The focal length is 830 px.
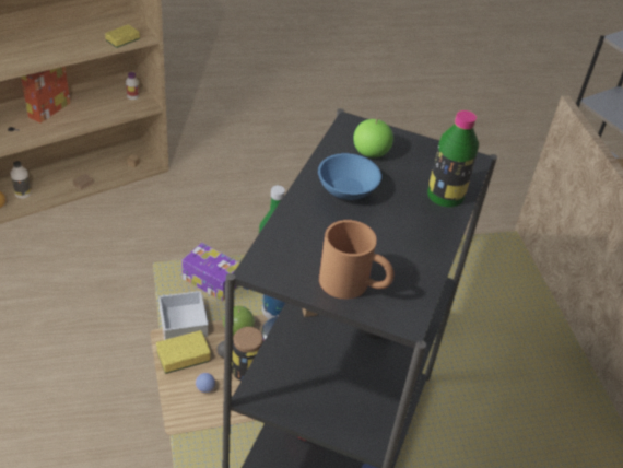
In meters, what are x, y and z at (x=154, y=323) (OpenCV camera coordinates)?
(-0.555, 0.315, 2.921)

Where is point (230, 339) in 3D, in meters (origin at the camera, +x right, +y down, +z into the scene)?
(-0.125, 0.162, 1.265)

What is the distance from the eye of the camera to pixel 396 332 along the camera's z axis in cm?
112.8

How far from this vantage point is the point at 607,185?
1826 millimetres

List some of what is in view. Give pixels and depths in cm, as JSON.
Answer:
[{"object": "box", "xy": [208, 270], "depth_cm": 197.7}, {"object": "ball", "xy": [206, 383], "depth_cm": 177.2}, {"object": "bottle", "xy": [455, 162], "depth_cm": 126.8}, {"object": "sponge", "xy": [183, 352], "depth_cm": 183.0}]

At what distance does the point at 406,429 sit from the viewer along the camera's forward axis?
1.760m

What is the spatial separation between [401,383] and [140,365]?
1.527m

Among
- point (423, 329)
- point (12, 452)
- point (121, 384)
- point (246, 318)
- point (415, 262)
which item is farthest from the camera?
point (121, 384)

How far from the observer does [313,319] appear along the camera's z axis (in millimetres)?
1547

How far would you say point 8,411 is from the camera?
2.611 meters

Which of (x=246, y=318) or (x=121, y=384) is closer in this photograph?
(x=246, y=318)

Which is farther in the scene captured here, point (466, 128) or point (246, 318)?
point (246, 318)

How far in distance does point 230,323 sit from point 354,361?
331mm

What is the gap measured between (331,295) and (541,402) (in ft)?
2.945

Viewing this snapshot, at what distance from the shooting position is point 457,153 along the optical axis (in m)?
1.256

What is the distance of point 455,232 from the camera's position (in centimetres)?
128.7

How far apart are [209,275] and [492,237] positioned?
2.603 ft

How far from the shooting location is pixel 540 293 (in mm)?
2109
